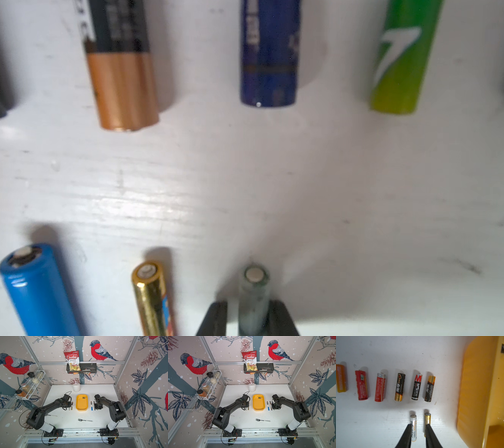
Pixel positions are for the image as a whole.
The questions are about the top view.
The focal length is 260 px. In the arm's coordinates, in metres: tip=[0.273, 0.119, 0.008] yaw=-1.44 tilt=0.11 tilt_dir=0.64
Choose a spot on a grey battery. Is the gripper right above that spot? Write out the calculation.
Grey battery: pixel (254, 287)
Where the gripper would land: (243, 315)
Error right in the image ~ 0.004 m
Error up in the image ~ 0.021 m
Image right, in the arm's axes = (cos(yaw), sin(yaw)) = (cos(-1.44), sin(-1.44)) = (0.130, -0.991)
Image up, in the arm's axes = (-sin(yaw), cos(yaw)) = (0.991, 0.130)
Move = error right * image right + error up * image up = 0.004 * (0.130, -0.991) + 0.021 * (0.991, 0.130) = (0.021, -0.001) m
New position = tip + move = (0.273, 0.119) + (0.021, -0.001) = (0.294, 0.118) m
Length of the move = sqrt(0.021**2 + (-0.001)**2) = 0.021 m
Lined up (within 0.02 m)? 0.021 >= 0.02, so no
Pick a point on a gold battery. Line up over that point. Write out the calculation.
Gold battery: pixel (154, 314)
Where the gripper would land: (243, 315)
Error right in the image ~ -0.029 m
Error up in the image ~ 0.009 m
Image right, in the arm's axes = (cos(yaw), sin(yaw)) = (cos(-1.44), sin(-1.44)) = (0.130, -0.991)
Image up, in the arm's axes = (-sin(yaw), cos(yaw)) = (0.991, 0.130)
Move = error right * image right + error up * image up = -0.029 * (0.130, -0.991) + 0.009 * (0.991, 0.130) = (0.005, 0.030) m
New position = tip + move = (0.273, 0.119) + (0.005, 0.030) = (0.278, 0.149) m
Length of the move = sqrt(0.005**2 + 0.030**2) = 0.030 m
Lined up already (within 0.02 m)? 0.030 >= 0.02, so no
